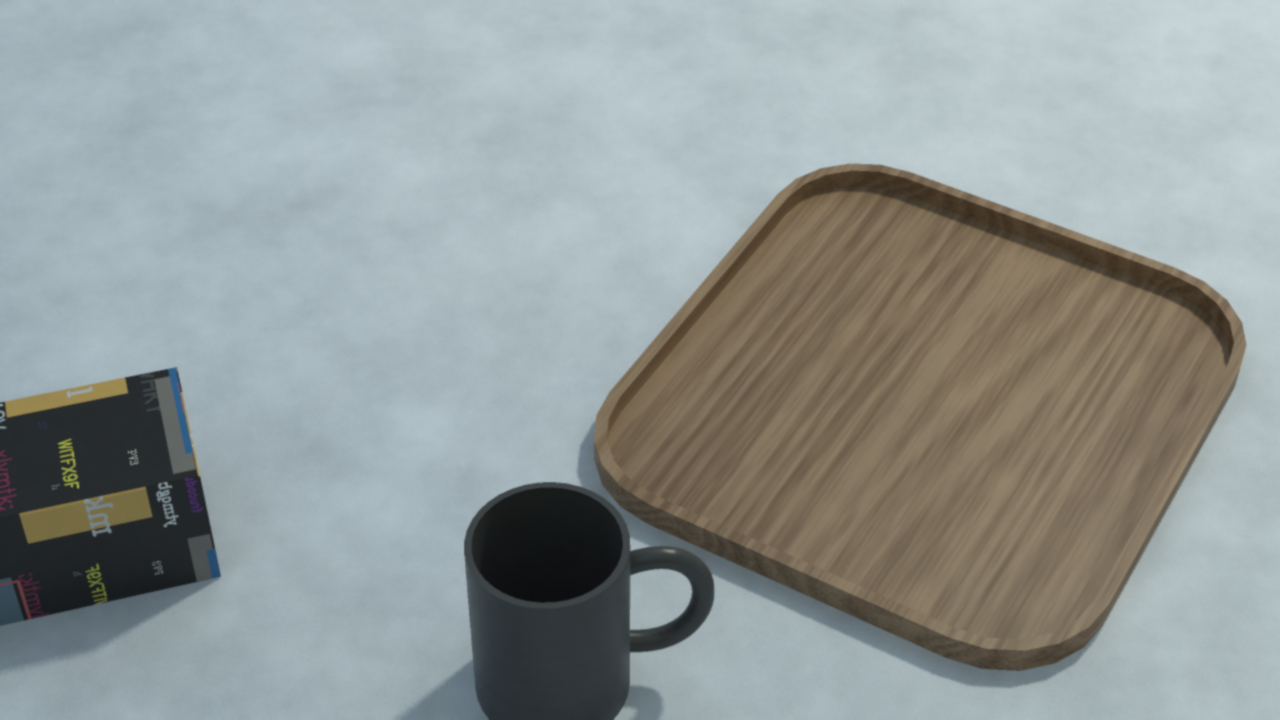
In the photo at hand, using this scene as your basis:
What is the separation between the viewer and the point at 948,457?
3.383 ft

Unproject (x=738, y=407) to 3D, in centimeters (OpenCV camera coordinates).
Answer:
(4.9, 2.4, 105.5)

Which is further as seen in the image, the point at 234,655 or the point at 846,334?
the point at 846,334

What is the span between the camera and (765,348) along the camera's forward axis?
1.085 meters

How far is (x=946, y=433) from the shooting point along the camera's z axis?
1.043 m

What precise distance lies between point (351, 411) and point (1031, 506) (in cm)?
33.5

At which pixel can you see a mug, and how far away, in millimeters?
[571,636], 864 millimeters

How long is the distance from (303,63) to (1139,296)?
1.654 ft

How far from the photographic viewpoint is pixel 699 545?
0.993 meters

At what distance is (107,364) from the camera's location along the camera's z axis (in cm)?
107.9

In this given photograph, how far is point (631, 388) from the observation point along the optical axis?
1.053 meters

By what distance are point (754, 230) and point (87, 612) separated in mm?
399

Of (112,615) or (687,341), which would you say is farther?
(687,341)

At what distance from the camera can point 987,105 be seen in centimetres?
123.5

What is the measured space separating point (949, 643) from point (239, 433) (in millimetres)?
361

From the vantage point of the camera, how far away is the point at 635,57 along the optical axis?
4.155ft

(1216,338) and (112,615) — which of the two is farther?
(1216,338)

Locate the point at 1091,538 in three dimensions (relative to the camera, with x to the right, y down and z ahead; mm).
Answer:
(211, 83, 995)
